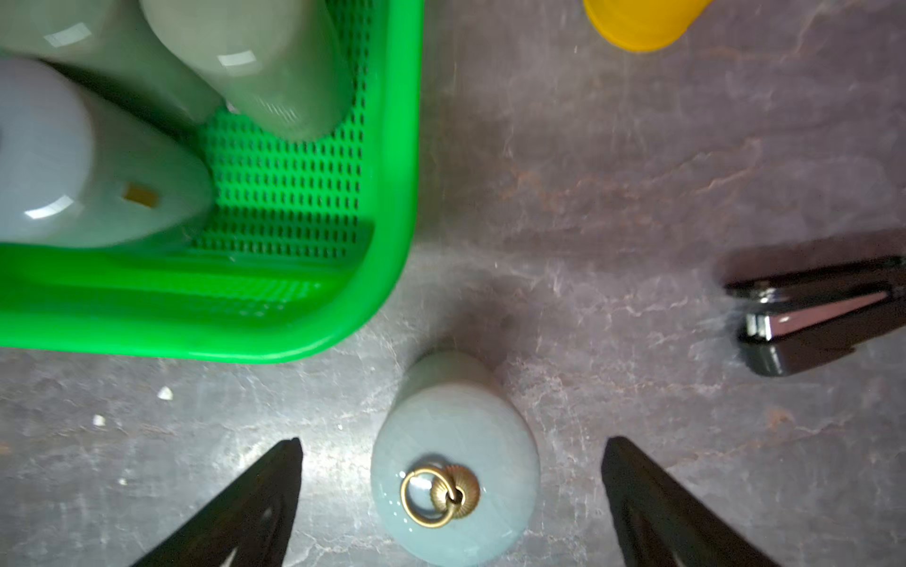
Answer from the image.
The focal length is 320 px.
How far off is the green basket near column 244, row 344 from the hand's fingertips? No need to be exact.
100mm.
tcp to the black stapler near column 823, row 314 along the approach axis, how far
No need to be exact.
127mm.
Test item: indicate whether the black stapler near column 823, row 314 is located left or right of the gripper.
Right.
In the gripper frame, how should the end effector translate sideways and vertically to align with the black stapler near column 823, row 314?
Right: 262mm, down: 32mm.
